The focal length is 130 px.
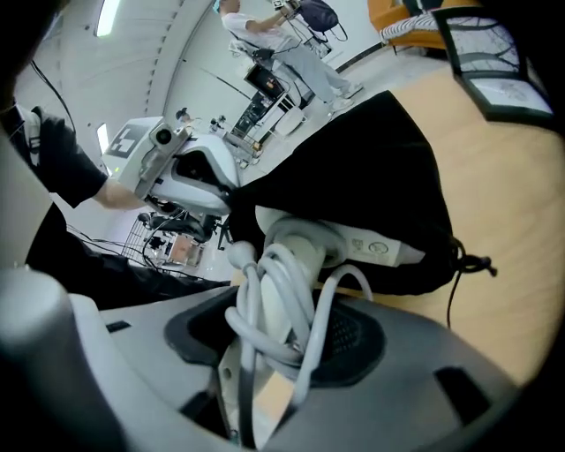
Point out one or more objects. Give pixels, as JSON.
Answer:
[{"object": "grey cord", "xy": [256, 299]}, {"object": "white hair dryer", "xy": [348, 240]}, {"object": "black cloth bag", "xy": [372, 168]}]

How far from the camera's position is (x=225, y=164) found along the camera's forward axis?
121 mm

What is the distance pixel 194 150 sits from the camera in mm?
126

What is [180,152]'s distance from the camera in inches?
4.84

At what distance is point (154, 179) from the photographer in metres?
0.111

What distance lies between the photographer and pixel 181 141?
125 mm

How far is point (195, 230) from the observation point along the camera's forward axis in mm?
1445

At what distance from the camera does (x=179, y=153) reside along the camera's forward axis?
122 millimetres

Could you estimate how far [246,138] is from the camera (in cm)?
272.6
